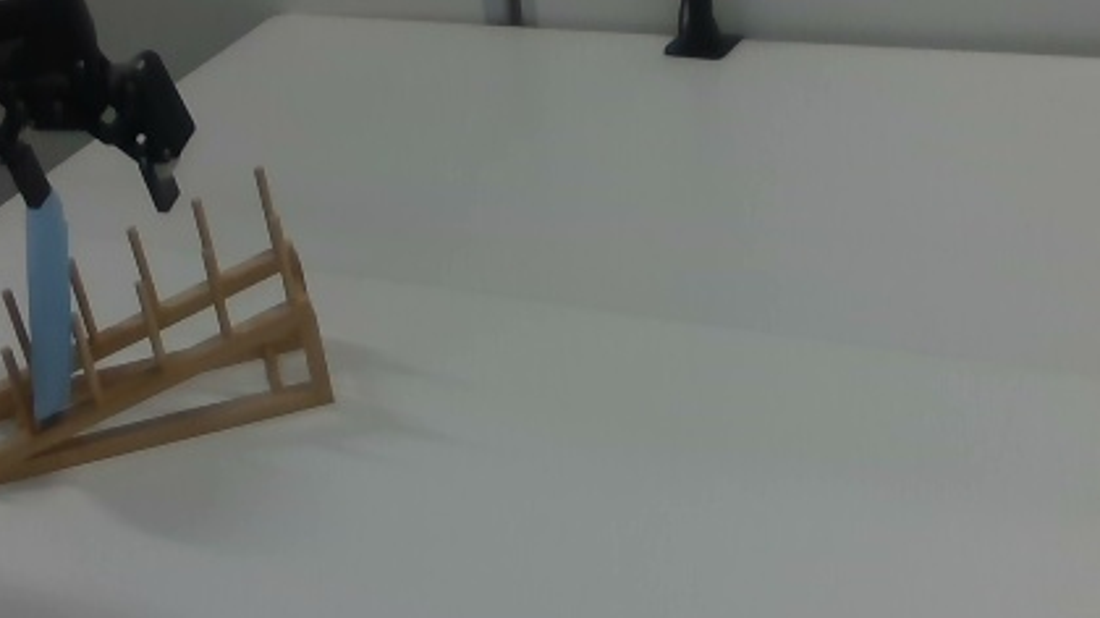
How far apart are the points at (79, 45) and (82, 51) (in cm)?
0.4
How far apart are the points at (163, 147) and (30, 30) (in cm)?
10.4
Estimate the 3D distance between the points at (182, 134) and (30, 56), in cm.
10.1
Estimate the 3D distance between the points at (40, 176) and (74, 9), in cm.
15.1
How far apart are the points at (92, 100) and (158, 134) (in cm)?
4.2
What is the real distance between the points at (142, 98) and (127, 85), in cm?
1.2
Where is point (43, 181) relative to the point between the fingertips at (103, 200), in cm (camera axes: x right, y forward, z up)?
-4.1, 1.2, 1.3
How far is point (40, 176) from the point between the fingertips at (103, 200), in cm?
4.6
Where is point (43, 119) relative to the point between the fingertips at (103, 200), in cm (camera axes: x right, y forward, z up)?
-2.3, -5.5, 4.3
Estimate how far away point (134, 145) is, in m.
0.947
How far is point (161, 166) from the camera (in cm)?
96.1
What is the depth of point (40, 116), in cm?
95.1
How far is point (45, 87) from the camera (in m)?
0.933
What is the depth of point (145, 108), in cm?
92.3
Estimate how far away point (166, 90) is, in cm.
93.5
